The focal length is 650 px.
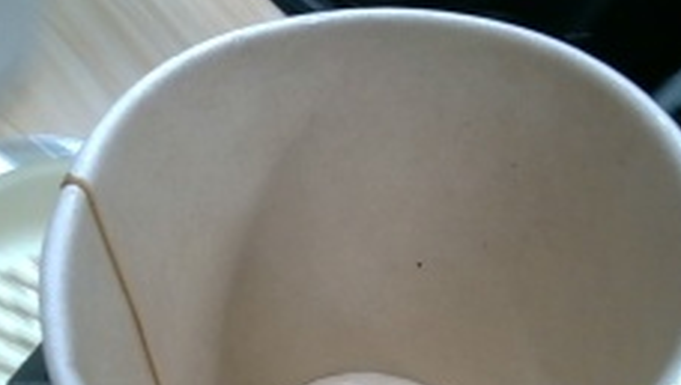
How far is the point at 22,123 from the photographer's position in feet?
1.207

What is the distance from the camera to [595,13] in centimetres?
163.1

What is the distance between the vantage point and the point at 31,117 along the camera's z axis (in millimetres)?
374

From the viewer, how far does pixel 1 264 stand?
0.187 m

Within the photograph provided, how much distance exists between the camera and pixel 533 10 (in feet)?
6.238

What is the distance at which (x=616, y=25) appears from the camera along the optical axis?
6.376 feet

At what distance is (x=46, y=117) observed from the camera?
379mm

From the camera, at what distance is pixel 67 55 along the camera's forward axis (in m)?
0.421

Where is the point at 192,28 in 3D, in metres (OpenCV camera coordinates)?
(-0.111, -0.121, 0.492)

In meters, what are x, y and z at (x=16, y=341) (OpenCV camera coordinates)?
(-0.092, 0.042, 0.176)

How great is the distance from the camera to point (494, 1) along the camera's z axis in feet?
7.059
